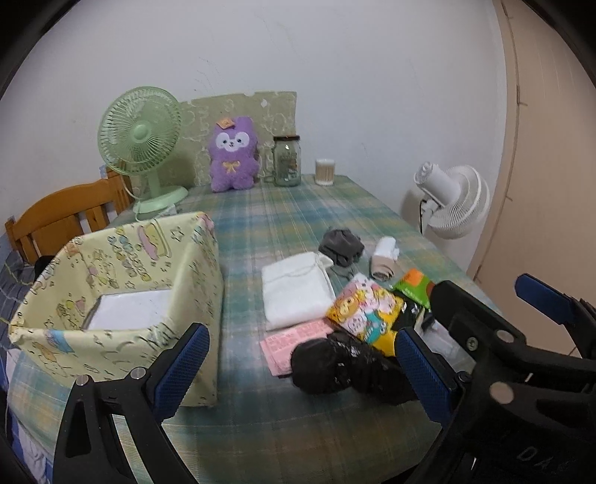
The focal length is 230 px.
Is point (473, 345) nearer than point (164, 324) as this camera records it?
Yes

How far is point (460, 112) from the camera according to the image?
2.086 feet

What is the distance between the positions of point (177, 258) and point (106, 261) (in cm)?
10.0

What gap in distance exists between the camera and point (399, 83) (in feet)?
1.84

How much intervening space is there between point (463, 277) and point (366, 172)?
0.57m

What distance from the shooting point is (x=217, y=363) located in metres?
0.18

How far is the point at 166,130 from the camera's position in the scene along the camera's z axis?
15.64 inches

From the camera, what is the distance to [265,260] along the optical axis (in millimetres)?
315

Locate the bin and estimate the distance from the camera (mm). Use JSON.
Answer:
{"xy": [123, 298], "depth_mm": 223}

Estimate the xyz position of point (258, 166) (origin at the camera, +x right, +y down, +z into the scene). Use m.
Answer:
(-0.118, -0.266, 0.604)

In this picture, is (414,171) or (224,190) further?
(414,171)

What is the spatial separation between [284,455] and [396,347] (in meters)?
0.11

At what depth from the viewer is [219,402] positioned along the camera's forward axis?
0.492 ft

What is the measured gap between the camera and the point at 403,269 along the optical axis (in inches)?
11.64

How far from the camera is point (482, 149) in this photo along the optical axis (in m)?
0.74

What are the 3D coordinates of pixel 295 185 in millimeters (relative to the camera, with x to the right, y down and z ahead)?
(-14, -205, 607)

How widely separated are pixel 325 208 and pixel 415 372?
0.42 meters

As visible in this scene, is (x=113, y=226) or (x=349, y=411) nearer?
(x=349, y=411)
